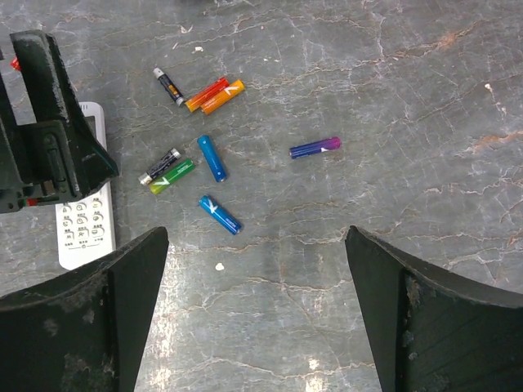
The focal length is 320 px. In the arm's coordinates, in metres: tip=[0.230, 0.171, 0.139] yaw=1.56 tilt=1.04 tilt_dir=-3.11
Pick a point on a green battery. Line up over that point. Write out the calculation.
Green battery: at (162, 183)
Spot straight below the gripper: (266, 240)
Offset right in the image: about -0.090 m
Offset up in the image: about 0.049 m
Image right, in the arm's axes = (cos(yaw), sin(yaw)) = (cos(1.56), sin(1.56)) = (0.011, 1.000)
Image up, in the arm's axes = (-sin(yaw), cos(yaw)) = (-1.000, 0.011)
Move = offset right * image right + offset up * image up = -0.090 * (0.011, 1.000) + 0.049 * (-1.000, 0.011) = (-0.050, -0.089) m
New position = tip + move = (0.230, 0.171) + (-0.050, -0.089) = (0.180, 0.082) m
Distance to move = sqrt((-0.050)^2 + (-0.089)^2) = 0.102 m
Lined up before moving (within 0.02 m)? 0.102 >= 0.02, so no
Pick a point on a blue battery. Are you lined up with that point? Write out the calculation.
Blue battery: at (209, 204)
Spot straight below the gripper: (266, 240)
Offset right in the image: about -0.048 m
Offset up in the image: about 0.030 m
Image right, in the arm's axes = (cos(yaw), sin(yaw)) = (cos(1.56), sin(1.56)) = (0.011, 1.000)
Image up, in the arm's axes = (-sin(yaw), cos(yaw)) = (-1.000, 0.011)
Move = offset right * image right + offset up * image up = -0.048 * (0.011, 1.000) + 0.030 * (-1.000, 0.011) = (-0.031, -0.048) m
New position = tip + move = (0.230, 0.171) + (-0.031, -0.048) = (0.199, 0.123) m
Distance to move = sqrt((-0.031)^2 + (-0.048)^2) = 0.057 m
Lined up (within 0.02 m)? 0.057 >= 0.02, so no
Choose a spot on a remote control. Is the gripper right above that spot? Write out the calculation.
Remote control: at (84, 220)
Spot straight below the gripper: (266, 240)
Offset right in the image: about -0.149 m
Offset up in the image: about 0.016 m
Image right, in the arm's axes = (cos(yaw), sin(yaw)) = (cos(1.56), sin(1.56)) = (0.011, 1.000)
Image up, in the arm's axes = (-sin(yaw), cos(yaw)) = (-1.000, 0.011)
Move = offset right * image right + offset up * image up = -0.149 * (0.011, 1.000) + 0.016 * (-1.000, 0.011) = (-0.018, -0.149) m
New position = tip + move = (0.230, 0.171) + (-0.018, -0.149) = (0.212, 0.022) m
Distance to move = sqrt((-0.018)^2 + (-0.149)^2) = 0.150 m
Lined up (within 0.02 m)? 0.150 >= 0.02, so no
